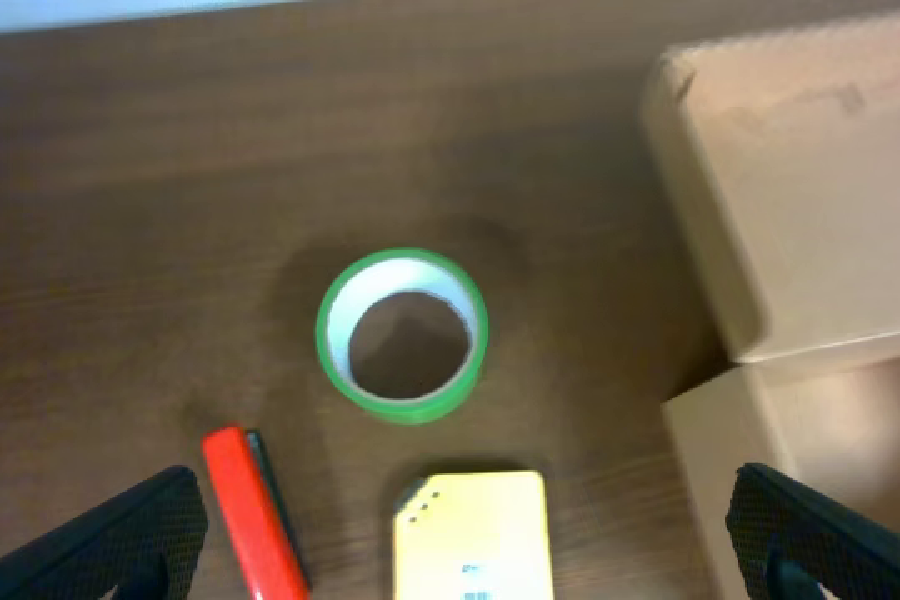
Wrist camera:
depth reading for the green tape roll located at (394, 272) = 30.8 centimeters.
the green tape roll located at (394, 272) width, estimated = 8.8 centimeters.
